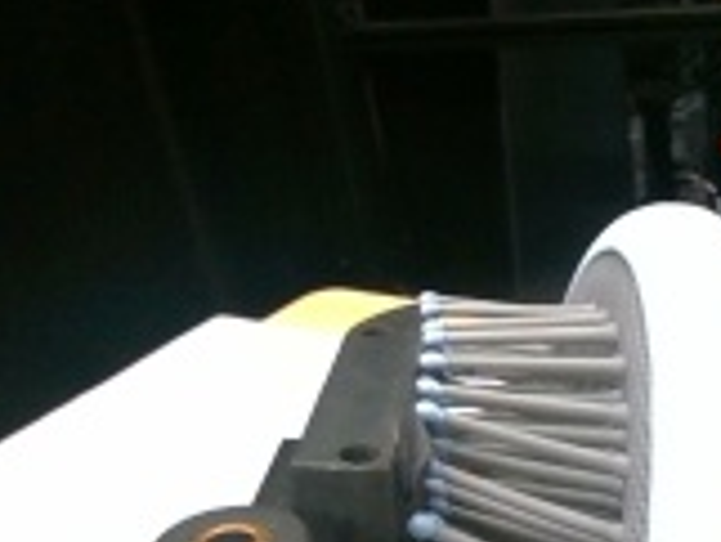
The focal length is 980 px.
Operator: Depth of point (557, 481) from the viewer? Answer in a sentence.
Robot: The camera is 0.1 m from point (557, 481).
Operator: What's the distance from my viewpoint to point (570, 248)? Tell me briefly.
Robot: About 1.7 m.
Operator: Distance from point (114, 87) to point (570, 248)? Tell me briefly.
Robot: roughly 0.8 m
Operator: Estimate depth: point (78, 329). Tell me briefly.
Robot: 1.4 m or so.
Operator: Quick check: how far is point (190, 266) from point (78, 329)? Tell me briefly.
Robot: Straight line: 0.2 m.
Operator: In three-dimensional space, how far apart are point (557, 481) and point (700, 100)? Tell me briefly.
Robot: 2.1 m or so.
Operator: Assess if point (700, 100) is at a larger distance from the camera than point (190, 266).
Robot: Yes
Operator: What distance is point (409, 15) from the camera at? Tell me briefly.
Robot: Roughly 1.6 m.
